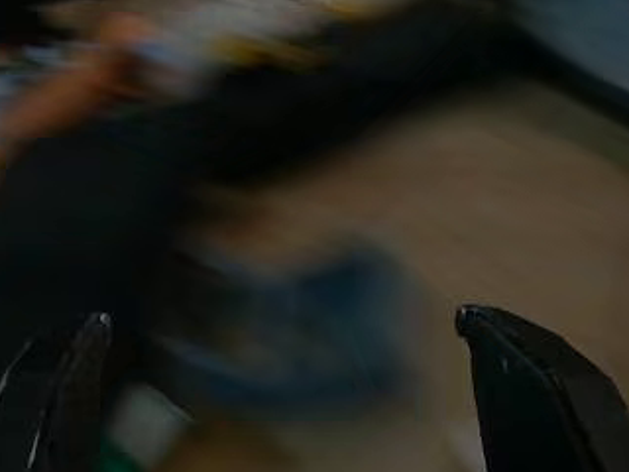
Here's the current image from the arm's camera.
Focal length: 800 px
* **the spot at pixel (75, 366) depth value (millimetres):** 91
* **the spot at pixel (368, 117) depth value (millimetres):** 359
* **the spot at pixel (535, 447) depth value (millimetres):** 90
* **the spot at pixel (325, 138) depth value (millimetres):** 360
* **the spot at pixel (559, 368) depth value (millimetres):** 92
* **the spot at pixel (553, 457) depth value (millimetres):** 86
